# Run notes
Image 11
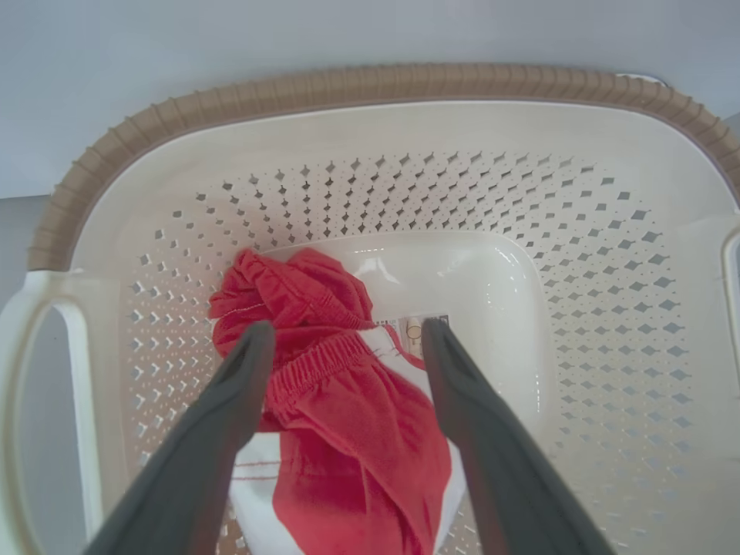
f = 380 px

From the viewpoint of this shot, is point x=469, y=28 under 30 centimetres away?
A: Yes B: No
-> A
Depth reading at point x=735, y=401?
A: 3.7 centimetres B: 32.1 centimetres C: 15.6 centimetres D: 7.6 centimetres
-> C
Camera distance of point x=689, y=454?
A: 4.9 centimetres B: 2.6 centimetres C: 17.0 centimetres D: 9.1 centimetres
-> C
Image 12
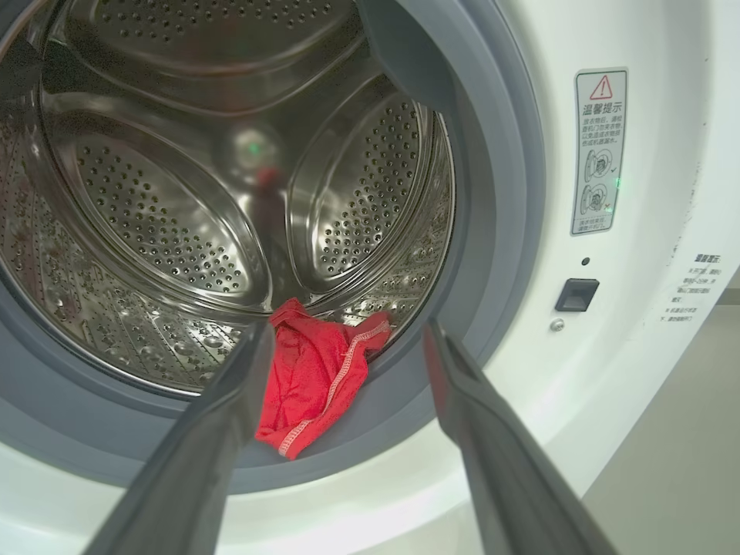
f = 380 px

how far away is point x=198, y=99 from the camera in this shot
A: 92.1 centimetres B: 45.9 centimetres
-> B
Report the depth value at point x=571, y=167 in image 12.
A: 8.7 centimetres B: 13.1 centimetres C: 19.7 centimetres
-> C
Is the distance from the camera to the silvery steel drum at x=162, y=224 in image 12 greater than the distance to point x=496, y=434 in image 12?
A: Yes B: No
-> A
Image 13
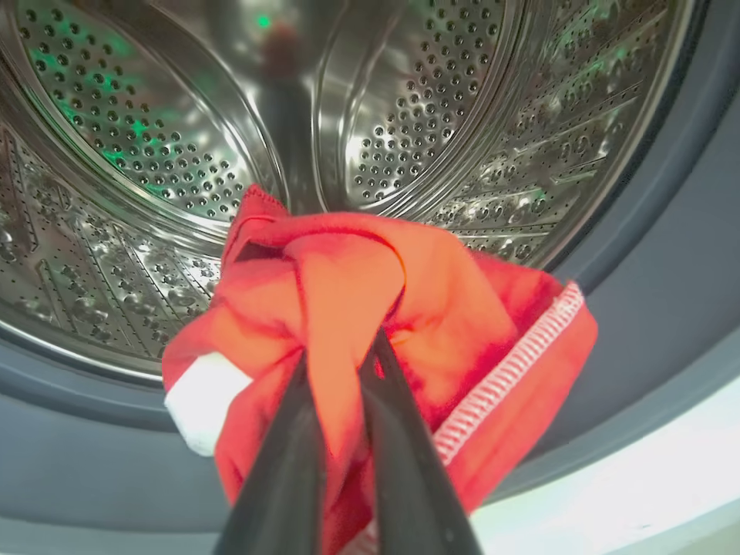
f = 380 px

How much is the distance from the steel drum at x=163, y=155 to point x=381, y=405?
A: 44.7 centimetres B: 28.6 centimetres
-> A
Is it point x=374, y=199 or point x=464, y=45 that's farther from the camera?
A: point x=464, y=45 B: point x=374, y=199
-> B
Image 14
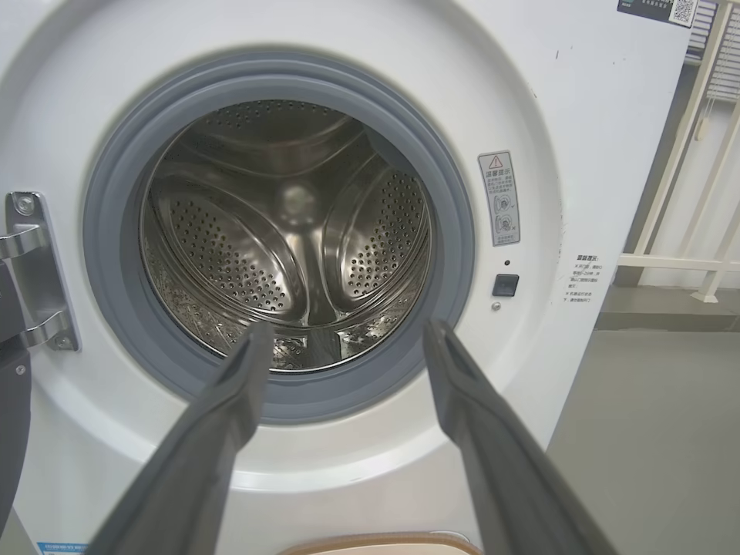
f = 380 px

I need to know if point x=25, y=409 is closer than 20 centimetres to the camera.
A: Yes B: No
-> B
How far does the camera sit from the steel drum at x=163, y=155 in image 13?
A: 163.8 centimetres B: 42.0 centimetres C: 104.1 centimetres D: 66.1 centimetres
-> B
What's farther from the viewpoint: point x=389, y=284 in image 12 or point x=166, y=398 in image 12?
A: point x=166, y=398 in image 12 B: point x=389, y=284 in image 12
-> B
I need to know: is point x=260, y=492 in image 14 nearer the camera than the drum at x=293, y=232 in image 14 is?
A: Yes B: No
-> A
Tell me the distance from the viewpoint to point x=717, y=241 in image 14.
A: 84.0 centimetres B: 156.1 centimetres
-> B
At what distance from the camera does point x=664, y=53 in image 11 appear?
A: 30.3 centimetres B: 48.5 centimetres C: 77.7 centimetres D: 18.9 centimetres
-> D
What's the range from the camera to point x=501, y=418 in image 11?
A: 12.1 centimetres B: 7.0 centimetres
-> B
